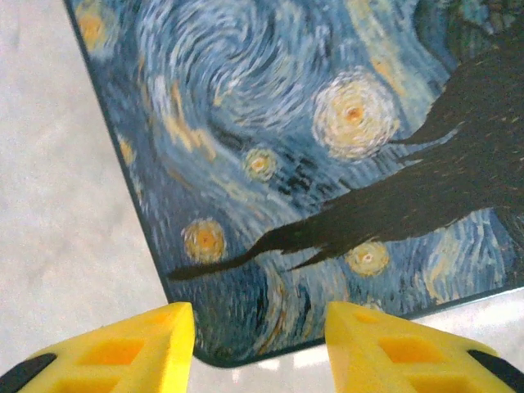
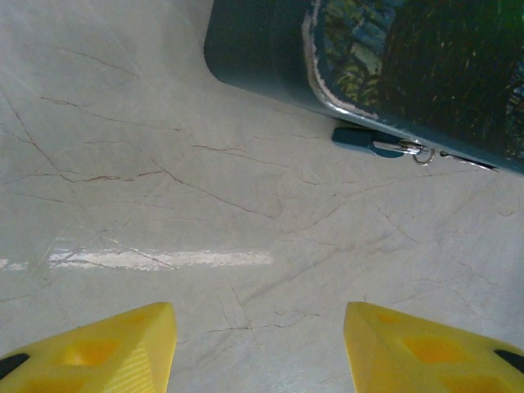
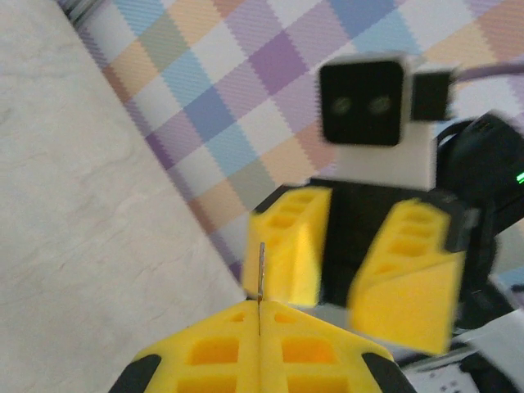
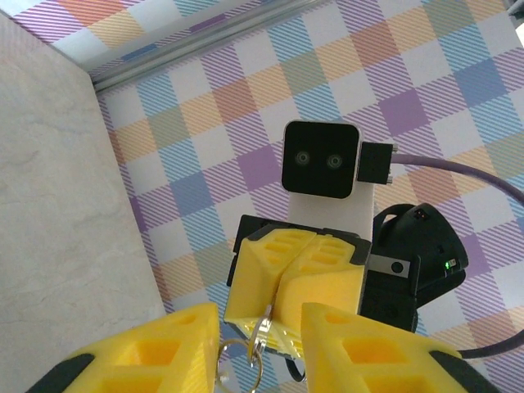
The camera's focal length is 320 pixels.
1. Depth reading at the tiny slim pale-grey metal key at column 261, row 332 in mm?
94 millimeters
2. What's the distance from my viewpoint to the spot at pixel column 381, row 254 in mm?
175 millimeters
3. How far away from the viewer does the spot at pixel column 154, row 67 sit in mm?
784 millimeters
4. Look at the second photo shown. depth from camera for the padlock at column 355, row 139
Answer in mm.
150 millimeters
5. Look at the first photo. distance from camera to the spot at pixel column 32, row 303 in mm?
181 millimeters
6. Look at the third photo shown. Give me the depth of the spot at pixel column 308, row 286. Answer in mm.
147 millimeters
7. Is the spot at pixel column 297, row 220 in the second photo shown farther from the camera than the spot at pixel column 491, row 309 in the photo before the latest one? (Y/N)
N
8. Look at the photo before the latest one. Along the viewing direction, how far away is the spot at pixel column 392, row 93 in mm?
147 millimeters
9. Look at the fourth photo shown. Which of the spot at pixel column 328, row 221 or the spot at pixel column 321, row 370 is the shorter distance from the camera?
the spot at pixel column 321, row 370
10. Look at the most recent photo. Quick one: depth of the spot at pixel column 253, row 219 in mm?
191 millimeters
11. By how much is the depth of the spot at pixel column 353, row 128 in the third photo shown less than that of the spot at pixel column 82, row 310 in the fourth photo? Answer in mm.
291 millimeters
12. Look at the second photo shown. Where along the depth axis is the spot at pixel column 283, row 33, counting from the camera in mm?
65 millimeters
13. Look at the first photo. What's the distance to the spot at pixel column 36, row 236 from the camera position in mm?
178 millimeters
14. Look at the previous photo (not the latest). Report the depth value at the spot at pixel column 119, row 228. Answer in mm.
479 millimeters
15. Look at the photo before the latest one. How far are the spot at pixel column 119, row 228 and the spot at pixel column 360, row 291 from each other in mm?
453 millimeters
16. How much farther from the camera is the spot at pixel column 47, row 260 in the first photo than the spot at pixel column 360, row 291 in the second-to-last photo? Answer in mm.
86 millimeters
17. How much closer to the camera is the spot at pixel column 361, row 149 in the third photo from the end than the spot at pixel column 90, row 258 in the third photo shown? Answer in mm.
259 millimeters
